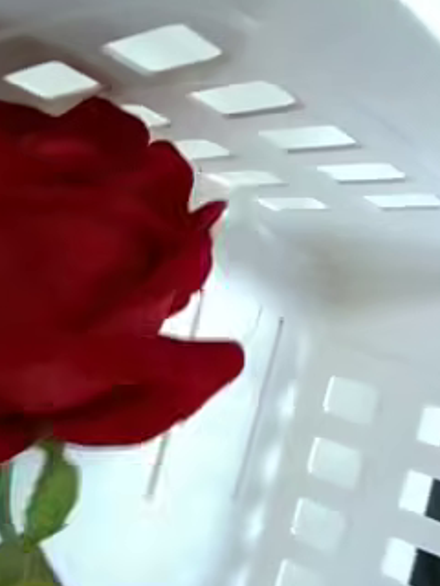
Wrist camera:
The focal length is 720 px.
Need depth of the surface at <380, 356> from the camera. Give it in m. 0.30
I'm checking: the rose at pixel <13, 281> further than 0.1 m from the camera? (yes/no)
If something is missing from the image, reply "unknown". Yes
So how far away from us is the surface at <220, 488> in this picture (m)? 0.29
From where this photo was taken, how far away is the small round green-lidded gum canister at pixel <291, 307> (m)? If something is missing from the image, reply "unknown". unknown
